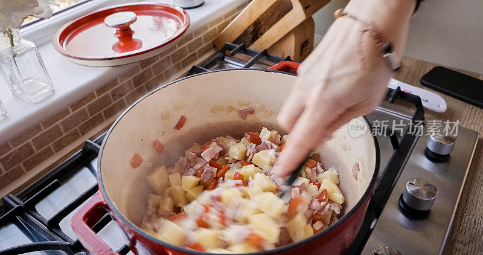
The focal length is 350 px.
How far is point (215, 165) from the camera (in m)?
0.77
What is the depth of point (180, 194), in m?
0.71
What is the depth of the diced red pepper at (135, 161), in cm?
70.8
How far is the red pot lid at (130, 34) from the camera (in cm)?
99.2
